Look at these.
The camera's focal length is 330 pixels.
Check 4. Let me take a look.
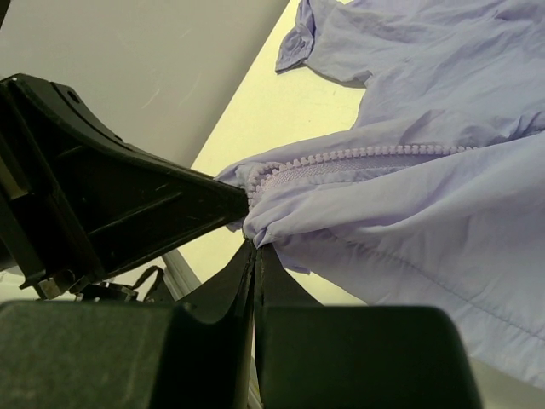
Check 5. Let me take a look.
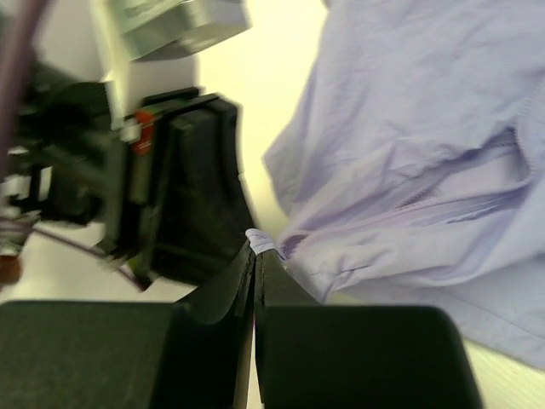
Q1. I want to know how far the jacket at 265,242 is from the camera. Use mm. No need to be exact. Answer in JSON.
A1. {"value_mm": 138}

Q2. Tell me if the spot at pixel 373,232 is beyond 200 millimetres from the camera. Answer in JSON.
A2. {"value": true}

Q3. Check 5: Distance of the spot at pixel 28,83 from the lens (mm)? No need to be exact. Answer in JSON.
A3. {"value_mm": 164}

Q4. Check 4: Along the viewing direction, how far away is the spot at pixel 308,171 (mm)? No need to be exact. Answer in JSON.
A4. {"value_mm": 160}

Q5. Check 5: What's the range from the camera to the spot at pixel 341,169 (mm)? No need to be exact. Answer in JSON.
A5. {"value_mm": 316}

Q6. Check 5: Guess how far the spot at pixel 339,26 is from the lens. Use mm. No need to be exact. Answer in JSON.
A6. {"value_mm": 319}

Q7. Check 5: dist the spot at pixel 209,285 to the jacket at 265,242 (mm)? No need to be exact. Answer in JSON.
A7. {"value_mm": 49}

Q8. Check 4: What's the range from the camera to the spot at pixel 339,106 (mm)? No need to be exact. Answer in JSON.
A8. {"value_mm": 457}

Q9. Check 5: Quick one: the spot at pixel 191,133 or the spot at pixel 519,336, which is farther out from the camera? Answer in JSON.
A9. {"value": "spot at pixel 519,336"}

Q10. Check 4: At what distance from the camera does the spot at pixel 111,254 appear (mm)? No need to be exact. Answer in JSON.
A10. {"value_mm": 168}

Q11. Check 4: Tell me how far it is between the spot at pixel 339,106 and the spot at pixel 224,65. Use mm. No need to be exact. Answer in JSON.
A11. {"value_mm": 400}

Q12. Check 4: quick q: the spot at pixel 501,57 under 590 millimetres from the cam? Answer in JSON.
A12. {"value": true}

